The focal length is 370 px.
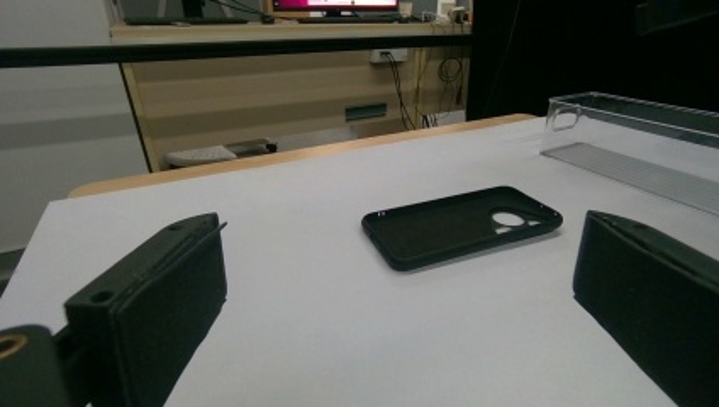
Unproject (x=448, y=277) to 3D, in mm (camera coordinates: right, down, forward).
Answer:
(64, 53, 268)

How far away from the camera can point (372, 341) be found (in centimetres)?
21.5

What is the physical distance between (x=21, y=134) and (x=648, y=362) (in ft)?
5.03

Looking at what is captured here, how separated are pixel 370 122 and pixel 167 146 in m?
0.86

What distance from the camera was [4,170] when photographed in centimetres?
113.2

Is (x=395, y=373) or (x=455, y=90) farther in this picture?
(x=455, y=90)

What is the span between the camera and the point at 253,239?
31.3cm

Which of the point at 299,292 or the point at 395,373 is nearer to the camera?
the point at 395,373

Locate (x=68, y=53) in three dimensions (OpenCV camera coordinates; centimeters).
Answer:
(-69.1, -35.6, 86.3)

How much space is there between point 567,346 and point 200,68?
4.622 feet

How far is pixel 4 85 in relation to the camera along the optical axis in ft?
3.47

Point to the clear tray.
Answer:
(636, 144)

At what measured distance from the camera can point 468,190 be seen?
1.304 ft

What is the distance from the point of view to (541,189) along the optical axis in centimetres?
40.0

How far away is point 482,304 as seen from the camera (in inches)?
9.53

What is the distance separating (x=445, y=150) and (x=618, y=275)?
44.8 cm

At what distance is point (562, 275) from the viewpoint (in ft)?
0.88

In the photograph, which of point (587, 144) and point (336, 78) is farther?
point (336, 78)
